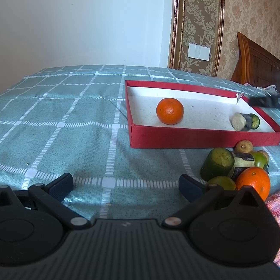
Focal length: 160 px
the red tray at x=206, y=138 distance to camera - 19.8 cm
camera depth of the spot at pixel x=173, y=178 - 16.5 cm
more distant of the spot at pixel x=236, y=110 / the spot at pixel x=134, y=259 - the spot at pixel x=236, y=110
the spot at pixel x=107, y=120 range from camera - 24.9 cm
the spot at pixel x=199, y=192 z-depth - 10.3 cm
